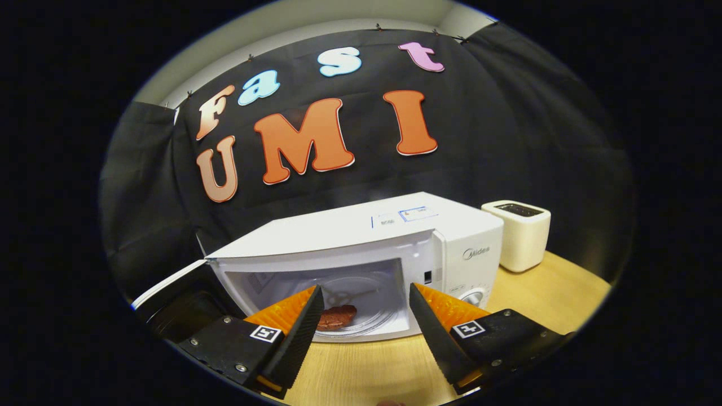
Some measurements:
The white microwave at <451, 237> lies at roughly 15.9 centimetres from the camera.
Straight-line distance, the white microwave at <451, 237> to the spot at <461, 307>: 8.3 centimetres.
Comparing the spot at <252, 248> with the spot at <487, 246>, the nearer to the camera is the spot at <487, 246>.
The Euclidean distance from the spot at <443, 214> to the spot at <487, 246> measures 9.1 centimetres.
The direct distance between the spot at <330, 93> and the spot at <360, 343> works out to 86.8 centimetres.
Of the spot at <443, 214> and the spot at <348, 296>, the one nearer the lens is the spot at <443, 214>.
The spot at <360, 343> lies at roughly 25.1 centimetres from the camera.
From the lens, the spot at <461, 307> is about 9.1 centimetres away.
